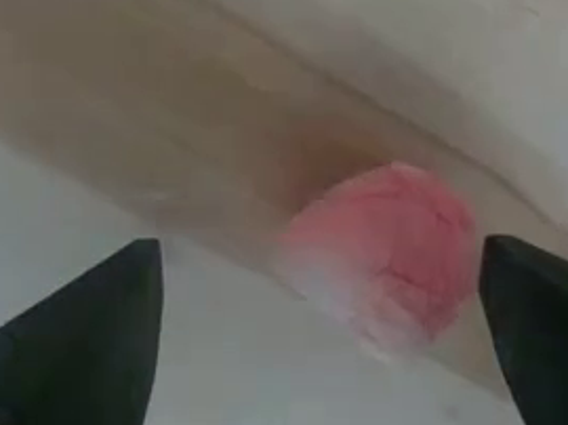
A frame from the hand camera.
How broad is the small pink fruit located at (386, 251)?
2.8 centimeters

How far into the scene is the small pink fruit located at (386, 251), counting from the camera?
10.0 centimeters

